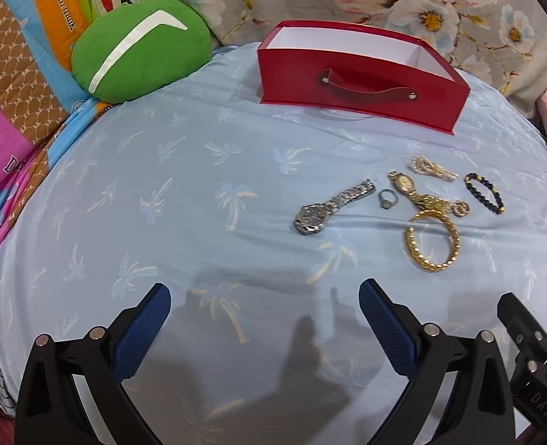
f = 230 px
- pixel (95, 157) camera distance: 28.3 cm.
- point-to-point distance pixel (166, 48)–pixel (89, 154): 30.5 cm.
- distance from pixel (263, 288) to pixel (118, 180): 22.9 cm.
